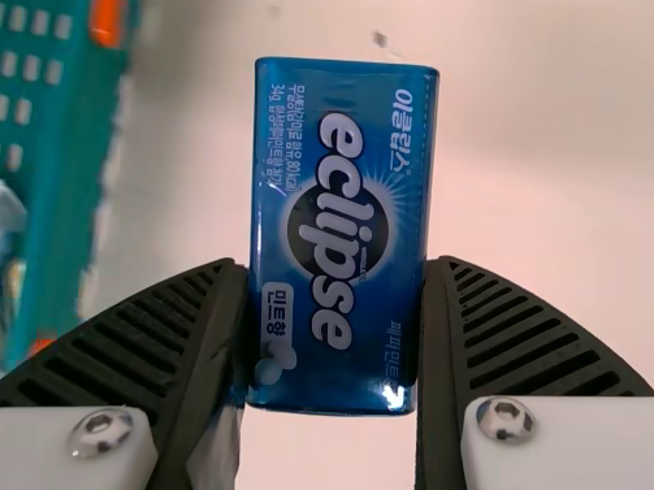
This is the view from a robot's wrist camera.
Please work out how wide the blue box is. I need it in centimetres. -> 4 cm
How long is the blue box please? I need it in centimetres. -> 8 cm
